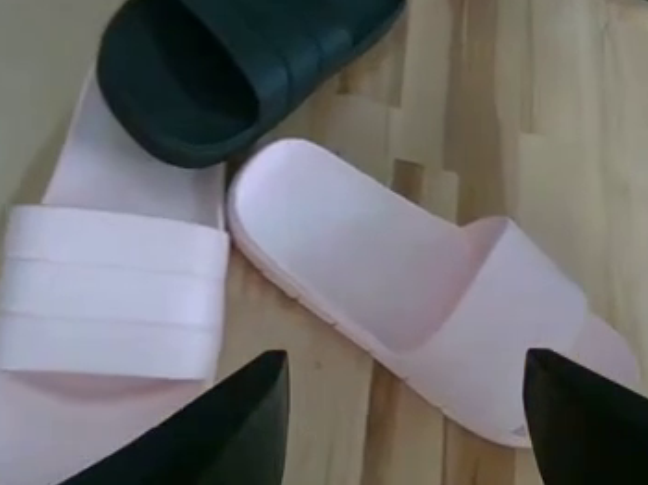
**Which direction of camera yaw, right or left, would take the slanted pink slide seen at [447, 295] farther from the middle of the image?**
left

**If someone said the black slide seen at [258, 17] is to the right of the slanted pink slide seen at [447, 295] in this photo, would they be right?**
no

